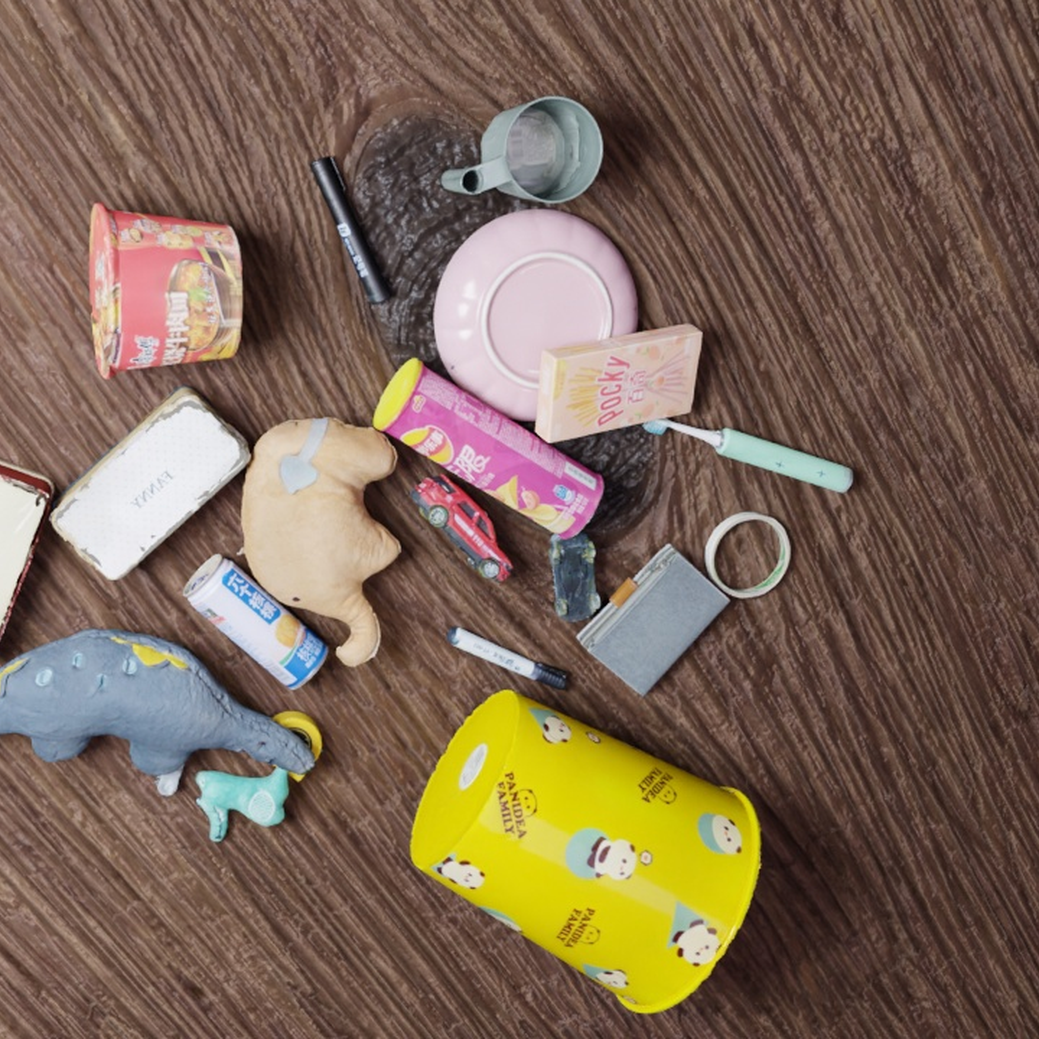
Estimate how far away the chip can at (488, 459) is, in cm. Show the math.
Opposite edges: (385, 388), (595, 511)
Real size across the view ~ 22.1 cm
Size in pixels = sqrt((595 - 385)**2 + (511 - 388)**2) = 243 px
Focal length ~ 1320 px
Distance = focal length * real size / size in pixels = 1320 * 22.1 / 243 = 120.0 cm
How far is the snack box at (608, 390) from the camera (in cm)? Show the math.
Opposite edges: (536, 399), (698, 368)
Real size across the view ~ 14.9 cm
Size in pixels = sqrt((698 - 536)**2 + (399 - 368)**2) = 165 px
Distance = focal length * real size / size in pixels = 1320 * 14.9 / 165 = 119.2 cm
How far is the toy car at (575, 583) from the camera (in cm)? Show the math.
Opposite edges: (571, 537), (580, 622)
Real size across the view ~ 8.1 cm
Size in pixels = sqrt((580 - 571)**2 + (622 - 537)**2) = 85 px
Distance = focal length * real size / size in pixels = 1320 * 8.1 / 85 = 125.8 cm
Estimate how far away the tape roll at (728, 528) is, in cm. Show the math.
Opposite edges: (703, 556), (791, 556)
Real size across the view ~ 8.7 cm
Size in pixels = 791 - 703 = 88 px
Distance = focal length * real size / size in pixels = 1320 * 8.7 / 88 = 130.5 cm
